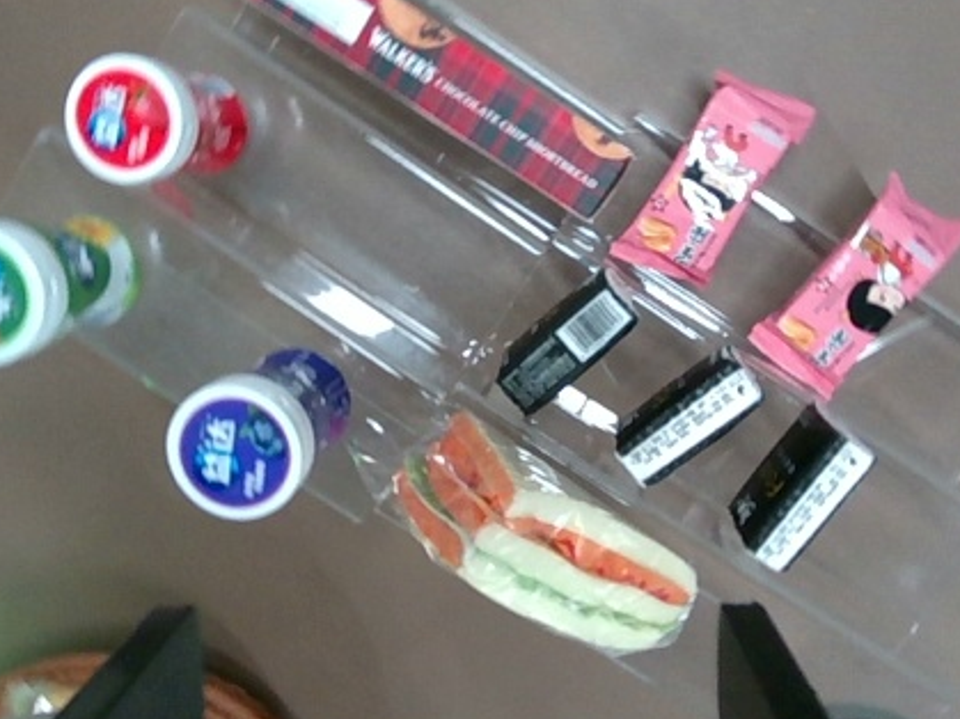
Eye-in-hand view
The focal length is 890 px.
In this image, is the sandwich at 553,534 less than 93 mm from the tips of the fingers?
no
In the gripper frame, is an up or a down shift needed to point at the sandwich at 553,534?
down
